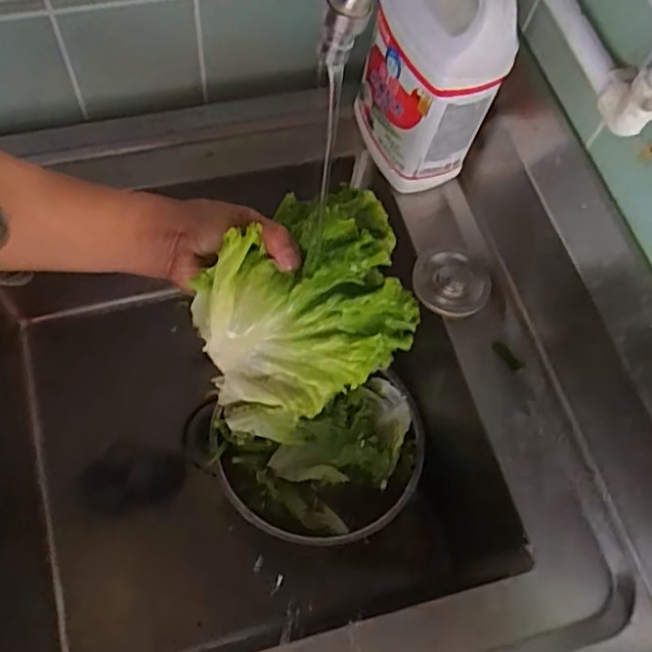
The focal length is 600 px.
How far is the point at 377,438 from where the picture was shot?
2.374 feet

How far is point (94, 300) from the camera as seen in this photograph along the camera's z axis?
33.33 inches

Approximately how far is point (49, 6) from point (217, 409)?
0.462 meters

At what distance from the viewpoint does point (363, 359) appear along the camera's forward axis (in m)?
0.450

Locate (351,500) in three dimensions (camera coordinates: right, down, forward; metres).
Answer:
(0.031, 0.215, 0.726)

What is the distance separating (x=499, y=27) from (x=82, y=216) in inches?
13.81

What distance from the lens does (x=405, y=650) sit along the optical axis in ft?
1.619

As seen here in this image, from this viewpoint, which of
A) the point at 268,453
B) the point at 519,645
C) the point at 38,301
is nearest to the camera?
the point at 519,645

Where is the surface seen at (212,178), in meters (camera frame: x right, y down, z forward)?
(-0.135, -0.173, 0.713)

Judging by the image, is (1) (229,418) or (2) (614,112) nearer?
(2) (614,112)

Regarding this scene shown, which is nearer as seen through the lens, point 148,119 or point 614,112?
point 614,112

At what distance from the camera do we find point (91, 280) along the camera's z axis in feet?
2.764

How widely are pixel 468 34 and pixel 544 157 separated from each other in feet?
0.589

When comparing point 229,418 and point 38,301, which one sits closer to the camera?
point 229,418

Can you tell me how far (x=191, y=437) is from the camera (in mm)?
821

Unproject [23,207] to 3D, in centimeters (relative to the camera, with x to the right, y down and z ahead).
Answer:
(-21.6, -8.4, 42.2)

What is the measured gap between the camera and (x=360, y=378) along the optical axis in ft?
1.510

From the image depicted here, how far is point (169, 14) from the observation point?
2.130 ft

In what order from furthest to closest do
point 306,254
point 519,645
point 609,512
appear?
point 609,512 > point 519,645 > point 306,254

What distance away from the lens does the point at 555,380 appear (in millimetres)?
612

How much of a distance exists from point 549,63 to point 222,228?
342 millimetres

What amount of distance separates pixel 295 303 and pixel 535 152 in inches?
13.23

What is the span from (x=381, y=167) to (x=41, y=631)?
0.664m
